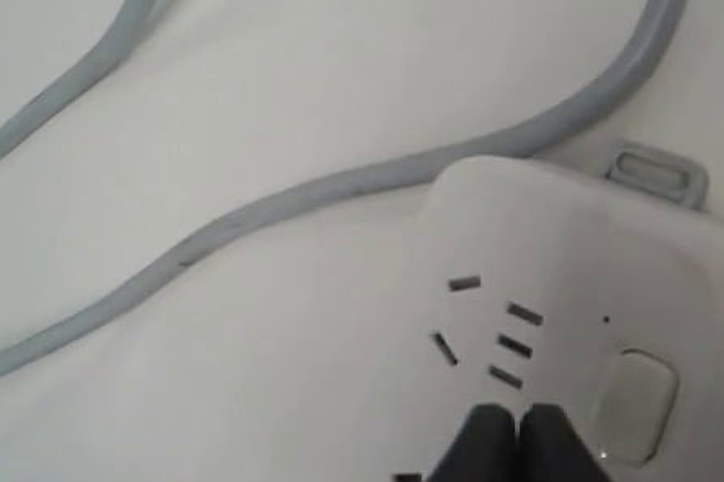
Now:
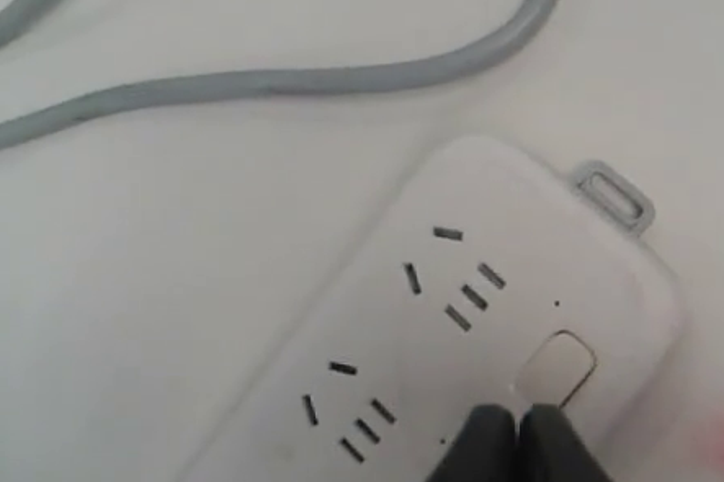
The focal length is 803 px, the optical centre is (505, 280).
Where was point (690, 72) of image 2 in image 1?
out of view
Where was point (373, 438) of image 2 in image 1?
out of view
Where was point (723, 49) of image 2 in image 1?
out of view
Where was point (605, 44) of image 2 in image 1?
[722, 52]
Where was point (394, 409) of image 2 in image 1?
out of view
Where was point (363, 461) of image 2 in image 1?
out of view
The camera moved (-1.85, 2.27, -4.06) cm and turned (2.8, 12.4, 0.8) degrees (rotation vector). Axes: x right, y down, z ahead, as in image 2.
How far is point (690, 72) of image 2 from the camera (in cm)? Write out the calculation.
In image 1: out of view, so can't triangulate
Depth by eye ≈ 19.5 cm
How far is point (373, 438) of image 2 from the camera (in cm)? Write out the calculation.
In image 1: out of view, so can't triangulate
Depth by eye ≈ 19.1 cm
